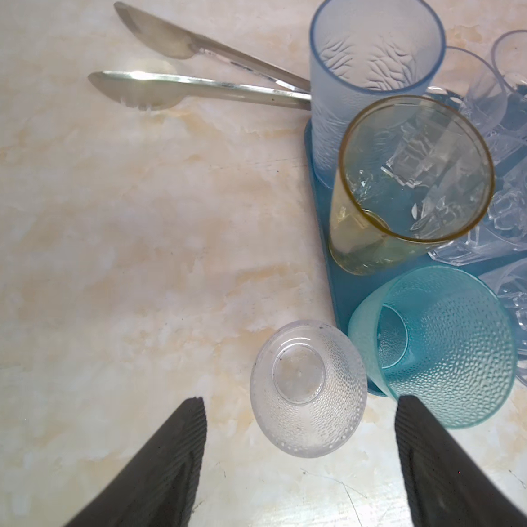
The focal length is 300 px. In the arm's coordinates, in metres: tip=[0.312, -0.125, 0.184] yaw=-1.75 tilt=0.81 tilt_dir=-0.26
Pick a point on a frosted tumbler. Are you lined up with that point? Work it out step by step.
Frosted tumbler: at (377, 35)
Where the gripper would land if it went straight down: (280, 380)
Gap right in the image ≈ 0.065 m
Gap up in the image ≈ 0.223 m
Image right, in the arm's axes = (cos(yaw), sin(yaw)) = (cos(-1.75), sin(-1.75)) = (-0.178, -0.984)
Image up, in the arm's axes = (-sin(yaw), cos(yaw)) = (0.984, -0.178)
Move = gap right × image right + gap up × image up = 0.065 × (-0.178, -0.984) + 0.223 × (0.984, -0.178) = (0.208, -0.104) m
Target = tip + move = (0.312, -0.125) + (0.208, -0.104) = (0.520, -0.229) m
Distance to move = √(0.208² + (-0.104)²) = 0.233 m
Lined up (within 0.02 m)? 0.233 ≥ 0.02, so no
